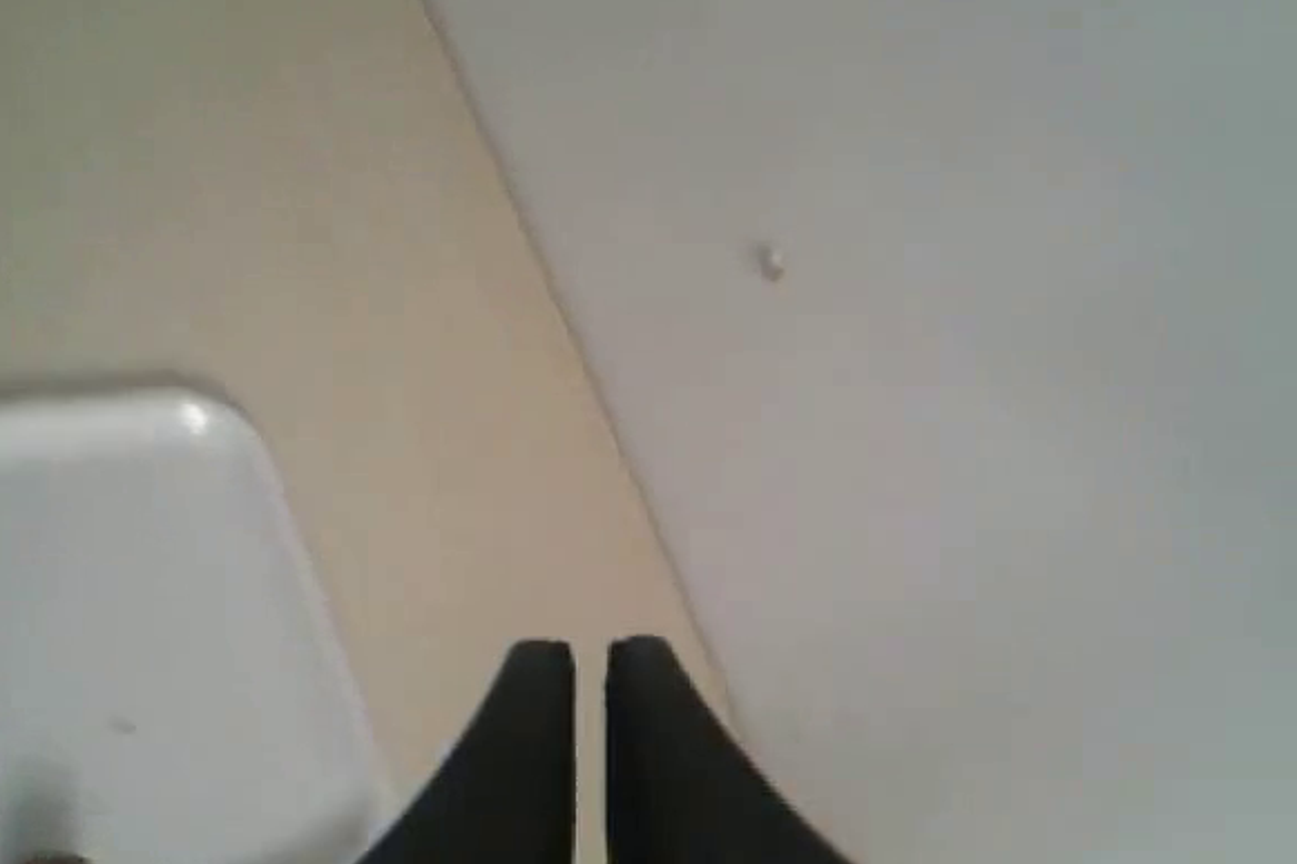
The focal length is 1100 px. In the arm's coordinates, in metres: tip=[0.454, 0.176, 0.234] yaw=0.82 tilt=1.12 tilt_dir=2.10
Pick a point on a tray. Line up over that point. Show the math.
Tray: at (135, 570)
Spot straight below the gripper: below the picture
Error right in the picture ≈ -0.017 m
Error up in the picture ≈ 0.146 m
Picture right, in the arm's axes = (cos(yaw), sin(yaw)) = (cos(0.82), sin(0.82)) = (0.682, 0.731)
Picture up, in the arm's axes = (-sin(yaw), cos(yaw)) = (-0.731, 0.682)
Move = error right × picture right + error up × picture up = -0.017 × (0.682, 0.731) + 0.146 × (-0.731, 0.682) = (-0.118, 0.087) m
New position = tip + move = (0.454, 0.176) + (-0.118, 0.087) = (0.336, 0.263) m
Distance to move = √((-0.118)² + 0.087²) = 0.147 m
Lined up already (within 0.02 m)? 0.147 ≥ 0.02, so no
